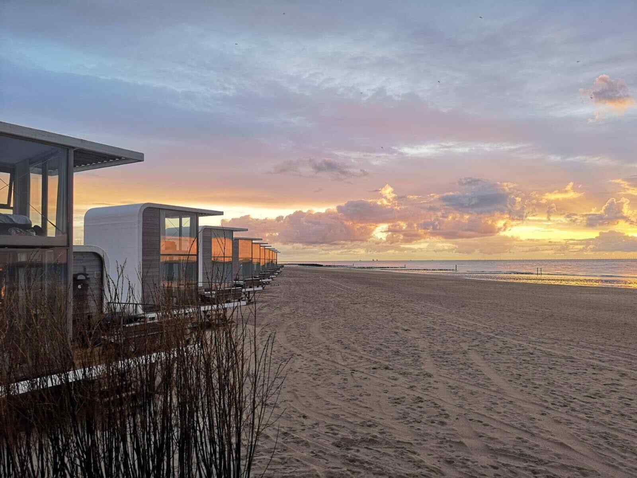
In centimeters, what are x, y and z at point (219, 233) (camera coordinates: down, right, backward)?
(-23, -415, -2038)

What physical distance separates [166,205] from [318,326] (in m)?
4.86

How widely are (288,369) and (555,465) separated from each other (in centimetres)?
399

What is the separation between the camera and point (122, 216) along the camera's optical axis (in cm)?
1184

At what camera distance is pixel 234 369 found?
9.23 ft

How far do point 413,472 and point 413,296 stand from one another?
1756 cm

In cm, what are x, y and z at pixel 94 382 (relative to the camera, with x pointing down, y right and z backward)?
(88, -137, -297)

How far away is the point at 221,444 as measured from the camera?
290 cm

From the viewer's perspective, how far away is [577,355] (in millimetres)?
8516

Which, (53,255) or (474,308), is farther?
(474,308)

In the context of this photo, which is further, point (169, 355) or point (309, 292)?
point (309, 292)

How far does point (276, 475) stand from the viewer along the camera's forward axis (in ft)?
12.7

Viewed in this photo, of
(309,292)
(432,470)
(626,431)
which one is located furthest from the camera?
(309,292)

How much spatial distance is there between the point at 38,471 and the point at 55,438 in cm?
23

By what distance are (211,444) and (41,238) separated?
3.91 metres

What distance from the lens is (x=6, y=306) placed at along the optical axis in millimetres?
3238

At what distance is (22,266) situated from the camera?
5453 millimetres

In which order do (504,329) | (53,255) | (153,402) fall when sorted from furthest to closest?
1. (504,329)
2. (53,255)
3. (153,402)

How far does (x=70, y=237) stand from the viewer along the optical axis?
5953 millimetres

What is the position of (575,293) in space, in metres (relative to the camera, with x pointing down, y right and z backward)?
(2.73, 12.87, -24.38)

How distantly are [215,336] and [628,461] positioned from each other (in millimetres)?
3754

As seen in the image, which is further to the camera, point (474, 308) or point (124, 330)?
point (474, 308)

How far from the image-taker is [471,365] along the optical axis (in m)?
7.61
